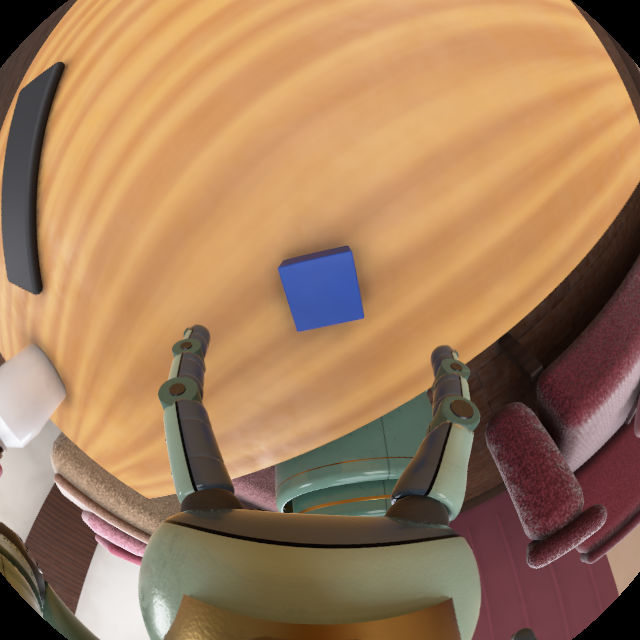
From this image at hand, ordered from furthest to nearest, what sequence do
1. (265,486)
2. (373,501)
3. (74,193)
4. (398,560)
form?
(265,486), (373,501), (74,193), (398,560)

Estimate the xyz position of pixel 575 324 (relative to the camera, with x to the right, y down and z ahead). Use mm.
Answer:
(1205, 21, 706)

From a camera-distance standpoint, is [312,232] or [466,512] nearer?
[312,232]

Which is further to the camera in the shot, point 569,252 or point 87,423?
point 87,423

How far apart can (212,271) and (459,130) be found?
0.650 feet

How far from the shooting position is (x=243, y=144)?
12.1cm

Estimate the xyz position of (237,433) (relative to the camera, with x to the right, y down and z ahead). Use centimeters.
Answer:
(-9.0, 12.4, 23.9)

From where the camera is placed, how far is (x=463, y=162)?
12.1 centimetres

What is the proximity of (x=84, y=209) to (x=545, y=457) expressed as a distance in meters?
0.906

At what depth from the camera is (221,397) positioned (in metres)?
0.213

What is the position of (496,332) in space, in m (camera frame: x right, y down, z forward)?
(0.156, 0.011, 0.178)

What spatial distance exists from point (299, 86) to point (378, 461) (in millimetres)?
378

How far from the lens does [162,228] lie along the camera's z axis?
143 millimetres

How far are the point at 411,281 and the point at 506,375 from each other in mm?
1022

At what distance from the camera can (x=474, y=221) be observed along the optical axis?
13.9 cm

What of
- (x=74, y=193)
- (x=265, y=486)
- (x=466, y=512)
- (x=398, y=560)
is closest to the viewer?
(x=398, y=560)

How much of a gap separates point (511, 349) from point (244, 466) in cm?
86.3

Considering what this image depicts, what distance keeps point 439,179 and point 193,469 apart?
0.182 m

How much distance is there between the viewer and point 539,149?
104 millimetres

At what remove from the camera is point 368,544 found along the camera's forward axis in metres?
0.022

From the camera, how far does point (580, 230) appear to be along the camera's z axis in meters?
0.128

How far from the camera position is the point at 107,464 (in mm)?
356

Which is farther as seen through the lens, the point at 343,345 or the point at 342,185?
the point at 343,345
